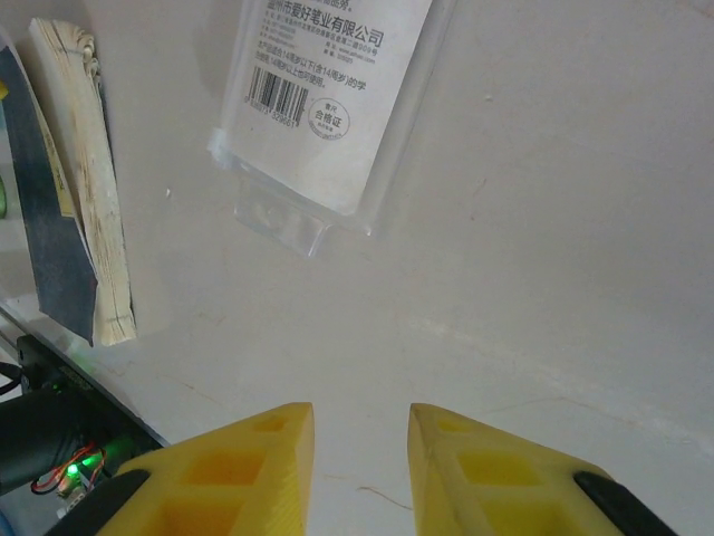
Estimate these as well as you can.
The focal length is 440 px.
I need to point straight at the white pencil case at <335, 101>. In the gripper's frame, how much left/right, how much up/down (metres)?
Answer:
left: 0.009, then up: 0.056
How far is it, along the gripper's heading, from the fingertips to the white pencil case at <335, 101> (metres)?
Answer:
0.098
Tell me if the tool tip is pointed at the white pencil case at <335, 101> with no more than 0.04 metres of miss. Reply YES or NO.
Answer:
NO
